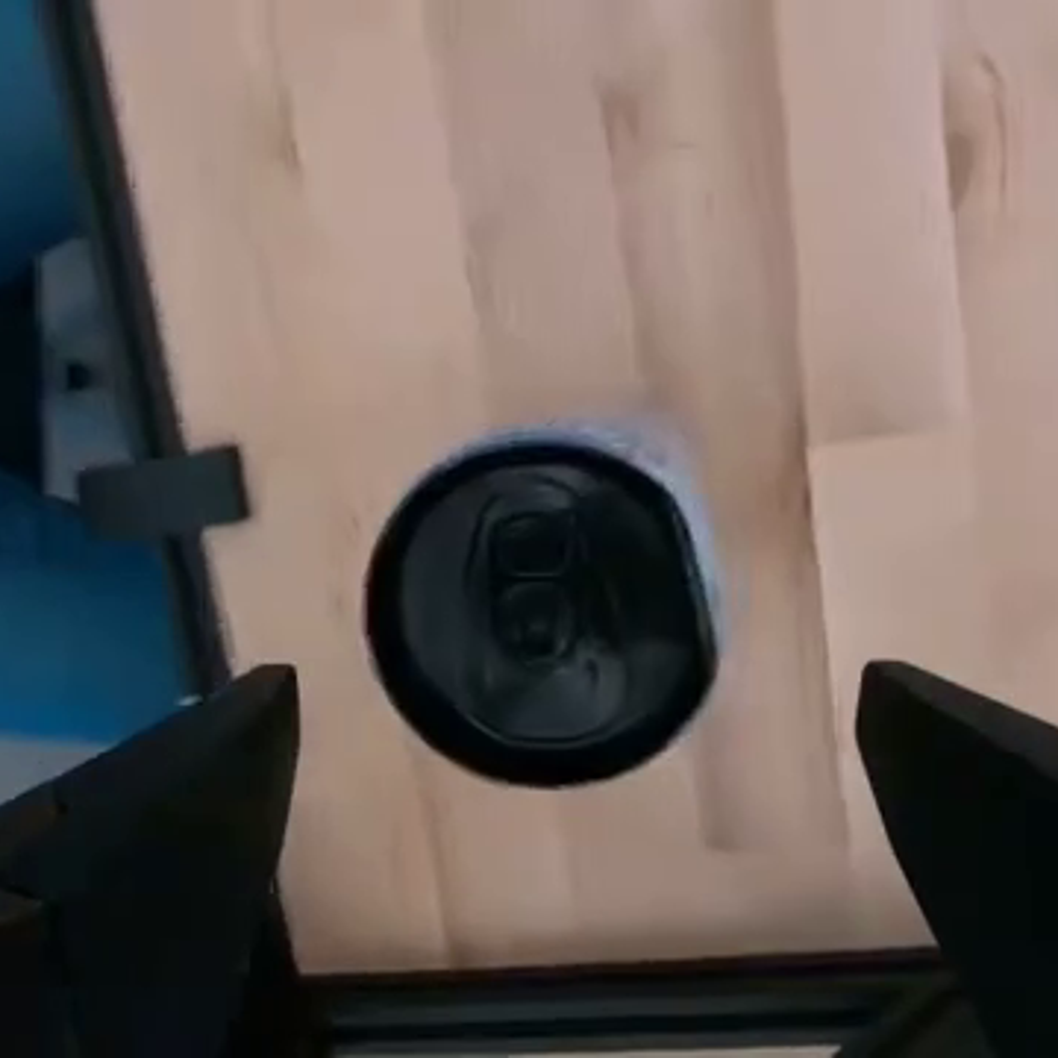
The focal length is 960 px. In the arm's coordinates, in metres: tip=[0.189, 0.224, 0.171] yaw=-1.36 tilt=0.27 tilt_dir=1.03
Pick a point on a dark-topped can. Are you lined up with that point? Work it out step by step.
Dark-topped can: pixel (545, 612)
Going straight down, the gripper lands at: (612, 628)
Offset right in the image ≈ -0.010 m
Offset up in the image ≈ 0.002 m
Image right, in the arm's axes = (cos(yaw), sin(yaw)) = (cos(-1.36), sin(-1.36)) = (0.209, -0.978)
Image up, in the arm's axes = (-sin(yaw), cos(yaw)) = (0.978, 0.209)
Move = offset right × image right + offset up × image up = -0.010 × (0.209, -0.978) + 0.002 × (0.978, 0.209) = (0.000, 0.010) m
Target = tip + move = (0.189, 0.224) + (0.000, 0.010) = (0.189, 0.234) m
Distance to move = √(0.000² + 0.010²) = 0.010 m
Lined up (within 0.02 m)? 0.010 < 0.02, so yes
